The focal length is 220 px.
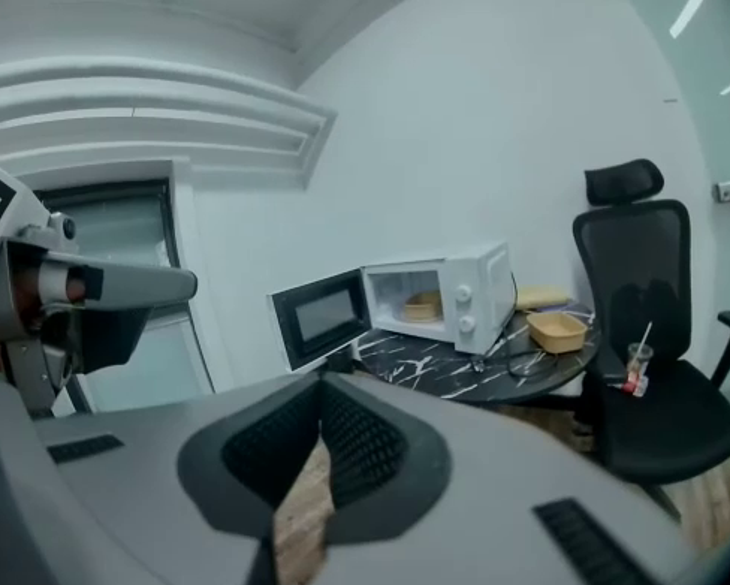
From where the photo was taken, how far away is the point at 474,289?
1.667 feet

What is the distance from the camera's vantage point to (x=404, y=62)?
0.91m

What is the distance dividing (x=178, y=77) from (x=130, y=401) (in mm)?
1972

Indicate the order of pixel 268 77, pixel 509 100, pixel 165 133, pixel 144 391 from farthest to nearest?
1. pixel 268 77
2. pixel 144 391
3. pixel 165 133
4. pixel 509 100

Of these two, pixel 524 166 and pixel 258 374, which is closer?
pixel 524 166

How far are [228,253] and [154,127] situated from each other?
95.9 cm

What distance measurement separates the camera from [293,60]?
135.2 centimetres

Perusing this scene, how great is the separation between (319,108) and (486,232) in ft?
4.19

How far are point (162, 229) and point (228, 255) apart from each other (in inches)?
21.12

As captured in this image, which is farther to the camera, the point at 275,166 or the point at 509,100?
the point at 275,166

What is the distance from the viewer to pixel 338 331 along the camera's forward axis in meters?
0.76

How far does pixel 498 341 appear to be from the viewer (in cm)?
60.0

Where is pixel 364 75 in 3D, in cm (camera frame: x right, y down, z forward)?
(5.7, -137.4, 106.7)

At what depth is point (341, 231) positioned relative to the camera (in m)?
1.57

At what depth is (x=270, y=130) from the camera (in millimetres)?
1294

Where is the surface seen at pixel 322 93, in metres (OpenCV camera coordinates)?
(-0.264, -1.480, 1.277)

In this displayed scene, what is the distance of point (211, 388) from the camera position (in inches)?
55.25

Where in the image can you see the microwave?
(459, 296)
